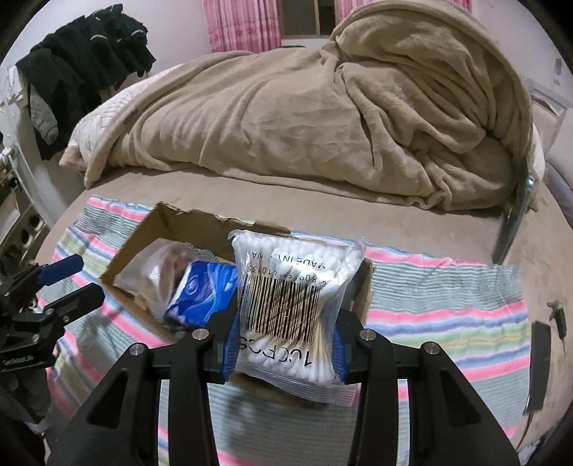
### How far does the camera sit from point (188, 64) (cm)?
44.1 centimetres from the camera.

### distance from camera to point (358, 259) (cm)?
Maybe 9.8 centimetres.

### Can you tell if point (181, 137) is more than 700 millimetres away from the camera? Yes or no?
No

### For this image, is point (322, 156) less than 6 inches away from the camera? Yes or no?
No

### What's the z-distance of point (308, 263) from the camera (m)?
Estimated at 0.096 metres.

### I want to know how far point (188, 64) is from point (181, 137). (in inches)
11.4 inches

